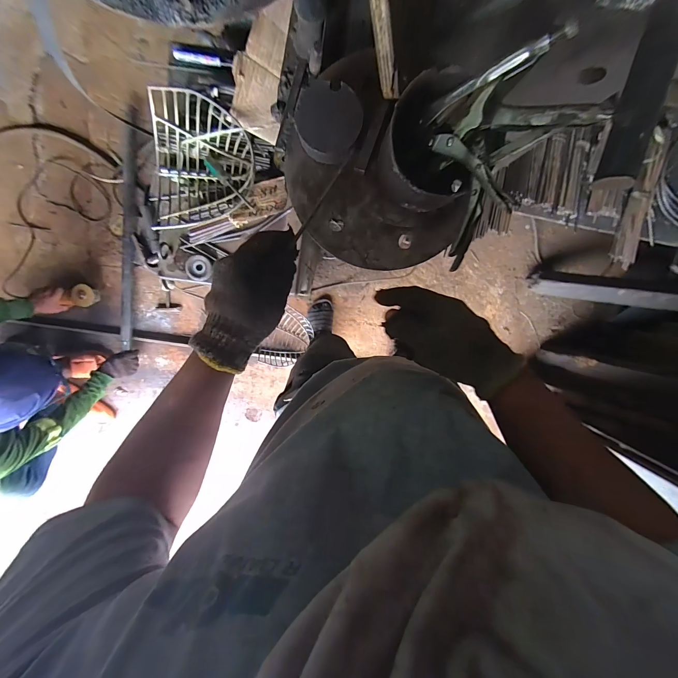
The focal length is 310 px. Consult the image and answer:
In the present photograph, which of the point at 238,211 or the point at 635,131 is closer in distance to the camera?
the point at 635,131

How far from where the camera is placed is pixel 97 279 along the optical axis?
1199mm

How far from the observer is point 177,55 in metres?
0.627

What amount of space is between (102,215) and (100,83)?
47.0cm

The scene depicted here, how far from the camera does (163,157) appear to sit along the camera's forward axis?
644 mm

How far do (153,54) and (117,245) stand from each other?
2.220ft

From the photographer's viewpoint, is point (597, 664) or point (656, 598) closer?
point (597, 664)

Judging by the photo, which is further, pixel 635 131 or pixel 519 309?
pixel 519 309

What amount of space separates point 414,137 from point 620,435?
130.9cm

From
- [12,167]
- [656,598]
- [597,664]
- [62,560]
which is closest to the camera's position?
[597,664]

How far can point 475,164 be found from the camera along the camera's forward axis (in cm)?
27.9

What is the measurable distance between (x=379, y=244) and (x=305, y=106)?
0.166m

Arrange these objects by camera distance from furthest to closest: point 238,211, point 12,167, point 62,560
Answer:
point 12,167
point 238,211
point 62,560

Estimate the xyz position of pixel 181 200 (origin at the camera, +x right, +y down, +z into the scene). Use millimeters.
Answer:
(-340, -298, 658)

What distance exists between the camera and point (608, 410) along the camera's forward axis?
110.5 centimetres

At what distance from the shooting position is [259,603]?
0.145 metres

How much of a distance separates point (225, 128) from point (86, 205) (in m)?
0.943

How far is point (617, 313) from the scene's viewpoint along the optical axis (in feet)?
3.829

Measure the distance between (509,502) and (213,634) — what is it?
165 millimetres

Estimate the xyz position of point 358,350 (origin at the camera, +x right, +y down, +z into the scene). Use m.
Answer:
(0.081, 0.046, 1.271)

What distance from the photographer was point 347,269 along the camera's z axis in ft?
3.989

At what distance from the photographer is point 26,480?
3.221 ft

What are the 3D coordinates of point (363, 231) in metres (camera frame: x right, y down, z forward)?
(0.031, -0.136, 0.384)
